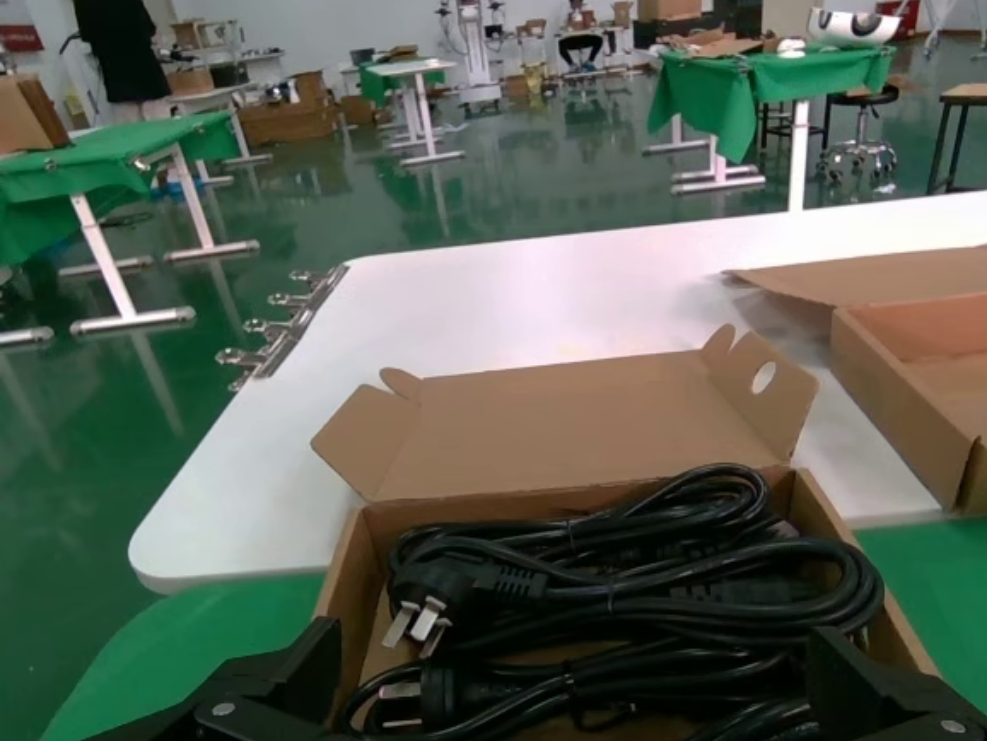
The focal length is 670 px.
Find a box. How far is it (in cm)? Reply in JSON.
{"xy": [670, 5], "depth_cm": 421.6}
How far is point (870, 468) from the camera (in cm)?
40.4
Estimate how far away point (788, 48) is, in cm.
230.1
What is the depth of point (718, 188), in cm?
350.2
